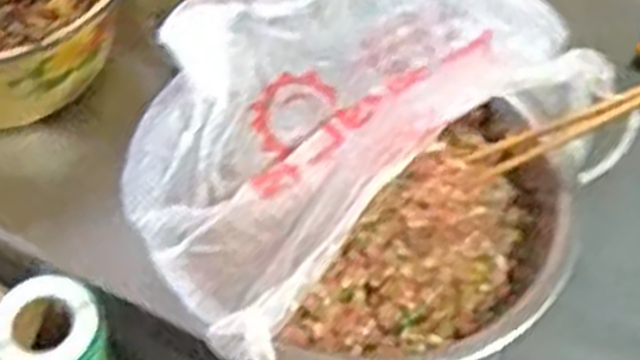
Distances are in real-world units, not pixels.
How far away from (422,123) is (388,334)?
0.475ft

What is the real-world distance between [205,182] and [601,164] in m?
0.292

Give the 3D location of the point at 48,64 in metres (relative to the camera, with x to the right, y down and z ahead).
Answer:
(-0.199, -0.085, 0.728)

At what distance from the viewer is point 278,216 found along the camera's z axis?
623 mm

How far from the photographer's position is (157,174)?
657 millimetres

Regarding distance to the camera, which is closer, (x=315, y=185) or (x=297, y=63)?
(x=315, y=185)

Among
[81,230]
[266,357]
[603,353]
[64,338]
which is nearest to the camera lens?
[266,357]

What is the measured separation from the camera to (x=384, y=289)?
681 millimetres

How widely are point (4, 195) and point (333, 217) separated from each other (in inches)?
12.49

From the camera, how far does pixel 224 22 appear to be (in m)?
0.679

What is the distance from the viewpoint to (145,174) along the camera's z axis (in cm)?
66.1

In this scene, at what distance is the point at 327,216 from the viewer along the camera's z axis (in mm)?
615

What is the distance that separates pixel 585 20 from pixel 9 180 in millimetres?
644

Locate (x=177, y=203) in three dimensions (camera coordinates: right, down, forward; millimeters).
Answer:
(-92, 15, 643)

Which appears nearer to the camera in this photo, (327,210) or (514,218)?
(327,210)

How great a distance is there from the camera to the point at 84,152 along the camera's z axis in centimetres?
79.4

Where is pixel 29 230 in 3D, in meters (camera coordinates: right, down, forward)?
(-0.234, 0.041, 0.805)

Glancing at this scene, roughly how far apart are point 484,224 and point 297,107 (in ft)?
0.501

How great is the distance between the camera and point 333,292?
67.4 centimetres

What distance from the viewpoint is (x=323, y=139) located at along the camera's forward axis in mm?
645

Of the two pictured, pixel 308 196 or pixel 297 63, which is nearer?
pixel 308 196

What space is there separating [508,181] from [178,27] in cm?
25.0

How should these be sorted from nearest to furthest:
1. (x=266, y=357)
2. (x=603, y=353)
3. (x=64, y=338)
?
(x=266, y=357)
(x=64, y=338)
(x=603, y=353)
